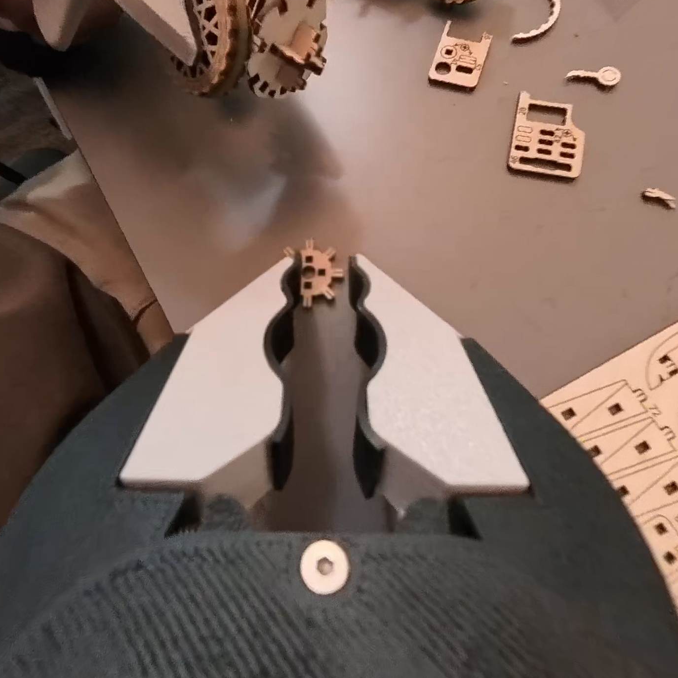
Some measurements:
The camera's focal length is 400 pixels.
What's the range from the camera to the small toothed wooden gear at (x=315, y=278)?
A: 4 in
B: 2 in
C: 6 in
C
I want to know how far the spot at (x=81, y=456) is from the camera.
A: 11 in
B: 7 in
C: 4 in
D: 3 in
D
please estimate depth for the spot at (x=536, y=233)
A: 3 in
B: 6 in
B
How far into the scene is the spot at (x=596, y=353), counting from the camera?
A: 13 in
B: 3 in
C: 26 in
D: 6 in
D
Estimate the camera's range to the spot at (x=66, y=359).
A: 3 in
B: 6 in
B
